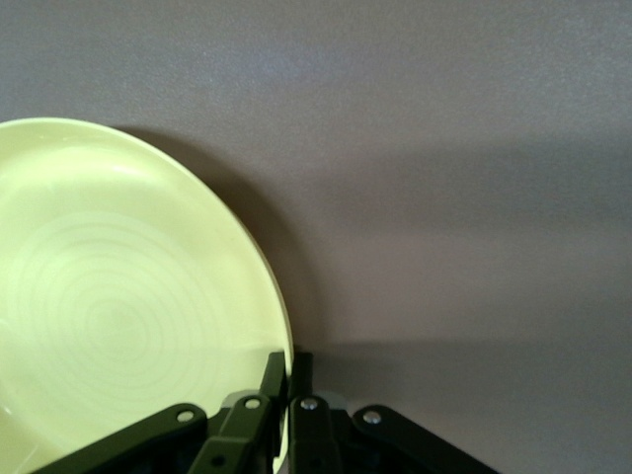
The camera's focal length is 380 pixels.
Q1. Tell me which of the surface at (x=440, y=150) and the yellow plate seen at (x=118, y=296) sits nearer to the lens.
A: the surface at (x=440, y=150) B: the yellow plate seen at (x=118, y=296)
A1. A

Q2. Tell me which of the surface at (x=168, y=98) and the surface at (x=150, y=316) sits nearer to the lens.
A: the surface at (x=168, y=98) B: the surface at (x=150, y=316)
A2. A

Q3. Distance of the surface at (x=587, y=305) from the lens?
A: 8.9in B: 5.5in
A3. B

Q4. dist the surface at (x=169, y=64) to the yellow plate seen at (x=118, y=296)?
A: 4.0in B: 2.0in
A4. A

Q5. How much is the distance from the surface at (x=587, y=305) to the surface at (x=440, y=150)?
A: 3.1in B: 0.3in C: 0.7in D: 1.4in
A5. A

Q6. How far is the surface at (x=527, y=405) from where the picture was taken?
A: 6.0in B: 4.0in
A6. A

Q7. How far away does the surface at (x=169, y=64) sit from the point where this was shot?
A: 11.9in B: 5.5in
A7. B

